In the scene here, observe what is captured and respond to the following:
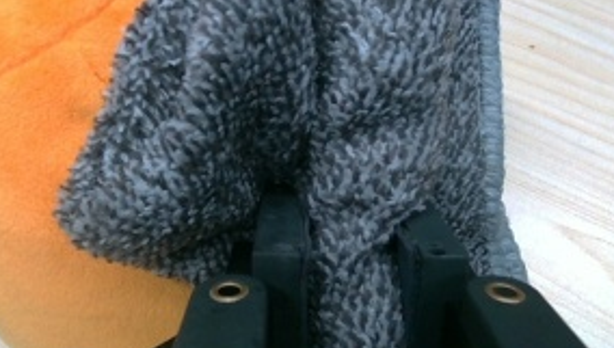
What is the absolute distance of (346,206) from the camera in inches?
3.31

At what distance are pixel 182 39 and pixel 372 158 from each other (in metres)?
0.038

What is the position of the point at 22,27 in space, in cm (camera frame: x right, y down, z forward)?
(-5.6, -2.9, 9.2)

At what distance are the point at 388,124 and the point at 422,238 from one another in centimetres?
2.1

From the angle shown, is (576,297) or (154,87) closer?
(154,87)

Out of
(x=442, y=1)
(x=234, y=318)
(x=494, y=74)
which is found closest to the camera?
(x=234, y=318)

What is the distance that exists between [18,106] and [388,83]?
72mm

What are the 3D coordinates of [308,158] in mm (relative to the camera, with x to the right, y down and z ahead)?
(0, -3, 89)

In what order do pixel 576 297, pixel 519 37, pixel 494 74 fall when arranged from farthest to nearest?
pixel 519 37
pixel 576 297
pixel 494 74

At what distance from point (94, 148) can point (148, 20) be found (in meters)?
0.023

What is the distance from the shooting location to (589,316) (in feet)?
0.562

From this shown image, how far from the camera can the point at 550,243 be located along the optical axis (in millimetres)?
184

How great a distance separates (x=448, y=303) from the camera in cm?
7.5

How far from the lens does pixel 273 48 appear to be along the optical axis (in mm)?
78

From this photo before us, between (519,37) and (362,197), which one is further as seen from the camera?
(519,37)

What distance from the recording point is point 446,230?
8.2 cm

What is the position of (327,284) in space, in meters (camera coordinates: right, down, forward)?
(0.004, 0.019, 0.081)

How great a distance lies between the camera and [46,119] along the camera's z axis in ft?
0.304

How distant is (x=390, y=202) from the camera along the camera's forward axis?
0.275ft

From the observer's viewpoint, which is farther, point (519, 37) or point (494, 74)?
point (519, 37)

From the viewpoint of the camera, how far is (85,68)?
0.095m

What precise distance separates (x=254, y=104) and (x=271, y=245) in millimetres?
24

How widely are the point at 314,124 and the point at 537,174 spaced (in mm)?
148
